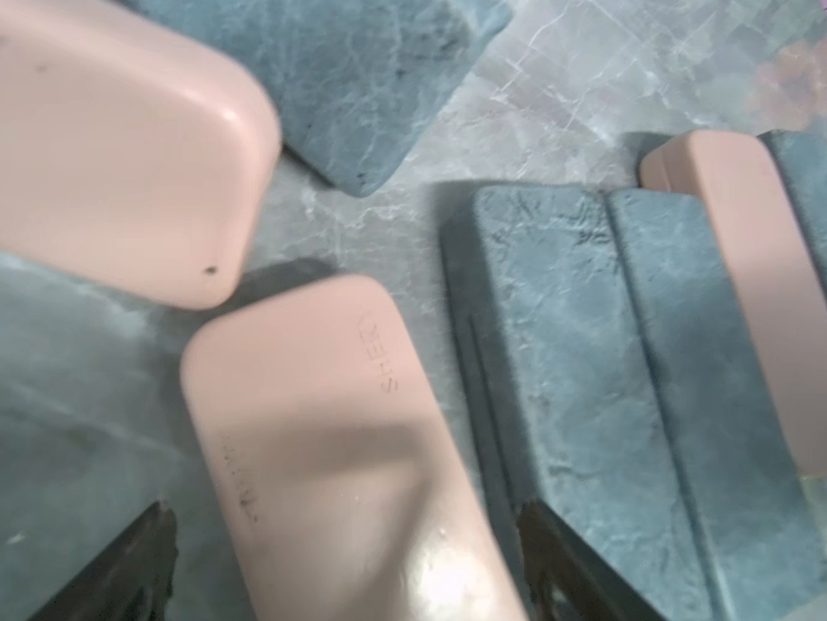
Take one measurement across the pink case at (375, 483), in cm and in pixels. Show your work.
Physical size ~ 6.2 cm
Opposite edges: (231, 536), (458, 454)
Apparent size = sqrt((458 - 231)**2 + (536 - 454)**2) = 241 px
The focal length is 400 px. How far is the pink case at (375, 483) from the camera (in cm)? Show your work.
Depth = focal length * physical size / apparent size = 400 * 6.2 / 241 = 10.3 cm
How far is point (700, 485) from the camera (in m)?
0.148
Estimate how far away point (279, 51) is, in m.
0.117
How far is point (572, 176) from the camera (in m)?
0.215
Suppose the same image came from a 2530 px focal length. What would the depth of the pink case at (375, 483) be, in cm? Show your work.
Depth = focal length * physical size / apparent size = 2530 * 6.2 / 241 = 65.1 cm
